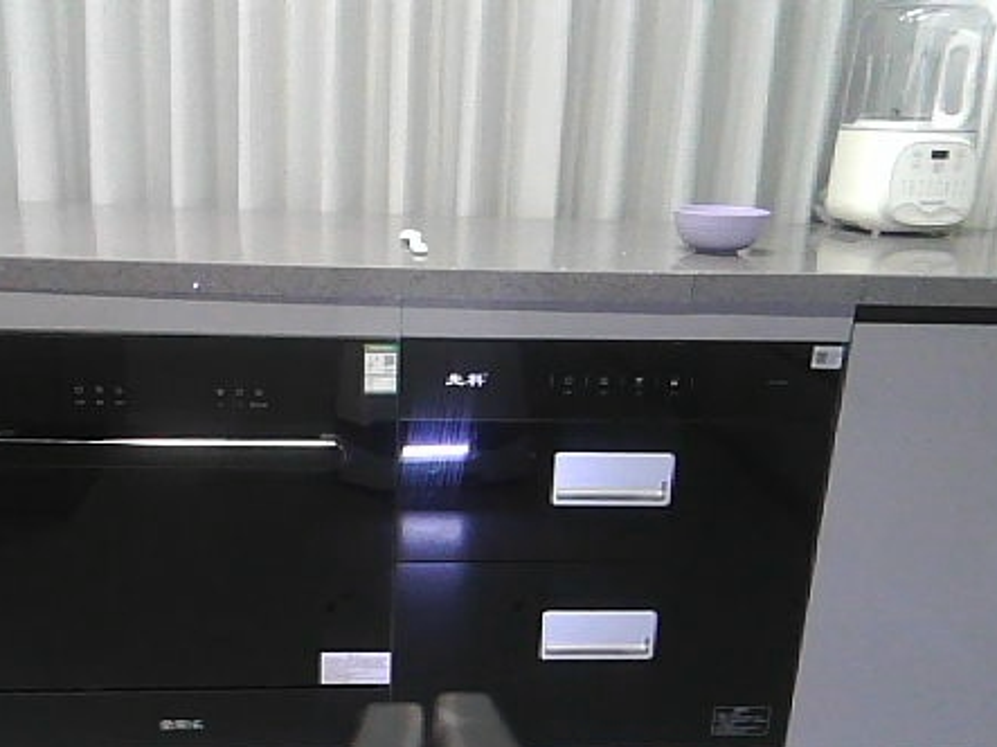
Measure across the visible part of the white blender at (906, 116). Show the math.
Real size ≈ 22.3 cm
Edges: (842, 109), (978, 125)
Size in pixels = √((978 - 842)² + (125 - 109)²) = 137 px
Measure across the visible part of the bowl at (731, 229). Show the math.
Real size ≈ 11.0 cm
Edges: (678, 229), (761, 229)
Size in pixels = 761 - 678 = 83 px
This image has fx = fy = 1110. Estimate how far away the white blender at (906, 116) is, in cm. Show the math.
Distance = focal length · real size / size in pixels = 1110 · 22.3 / 137 = 180.7 cm
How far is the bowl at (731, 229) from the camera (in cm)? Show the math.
Distance = focal length · real size / size in pixels = 1110 · 11.0 / 83 = 147.1 cm
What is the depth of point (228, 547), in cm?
148.4
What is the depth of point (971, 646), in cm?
162.4
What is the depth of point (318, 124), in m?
1.914
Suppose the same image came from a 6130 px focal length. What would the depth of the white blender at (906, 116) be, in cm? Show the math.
Distance = focal length · real size / size in pixels = 6130 · 22.3 / 137 = 997.8 cm
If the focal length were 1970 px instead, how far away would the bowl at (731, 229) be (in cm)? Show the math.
Distance = focal length · real size / size in pixels = 1970 · 11.0 / 83 = 261.1 cm
